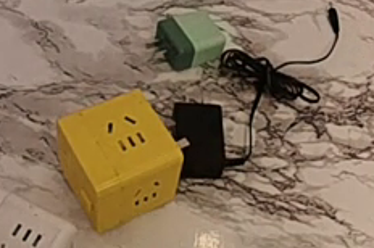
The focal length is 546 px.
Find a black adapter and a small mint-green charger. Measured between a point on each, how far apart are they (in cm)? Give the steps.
Black adapter: pixel (202, 141), depth: about 37.4 cm
Small mint-green charger: pixel (192, 39), depth: about 43.0 cm
Gap in the image plane: about 7.4 cm
Depth gap = 43.0 - 37.4 = 5.6 cm
Distance = sqrt(gap in the image plane^2 + depth gap^2) = sqrt(7.4^2 + 5.6^2) = 9.3 cm
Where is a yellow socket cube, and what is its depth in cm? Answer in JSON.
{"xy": [116, 157], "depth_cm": 30.9}
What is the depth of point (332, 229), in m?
0.375
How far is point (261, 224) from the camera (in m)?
0.365
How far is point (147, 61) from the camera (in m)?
0.442
